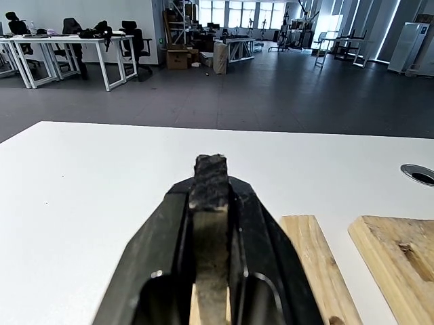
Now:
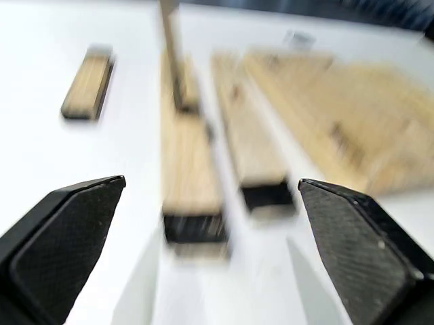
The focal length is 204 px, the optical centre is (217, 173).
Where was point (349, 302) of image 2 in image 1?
on the gripper
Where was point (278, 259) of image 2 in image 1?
out of view
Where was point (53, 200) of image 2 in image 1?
on the gripper
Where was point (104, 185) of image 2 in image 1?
on the gripper
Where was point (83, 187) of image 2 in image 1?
on the gripper
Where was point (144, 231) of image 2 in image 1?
out of view
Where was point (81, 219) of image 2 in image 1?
on the gripper
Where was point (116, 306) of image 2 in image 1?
out of view
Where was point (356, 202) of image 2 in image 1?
on the gripper
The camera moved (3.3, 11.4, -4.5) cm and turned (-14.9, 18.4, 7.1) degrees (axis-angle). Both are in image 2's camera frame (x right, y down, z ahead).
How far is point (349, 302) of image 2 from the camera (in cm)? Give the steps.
Same point in image 1: it moves with the camera, so can't triangulate
Estimated depth ≈ 6.5 cm
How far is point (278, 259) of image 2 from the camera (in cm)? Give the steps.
Same point in image 1: out of view, so can't triangulate
Estimated depth ≈ 13.1 cm
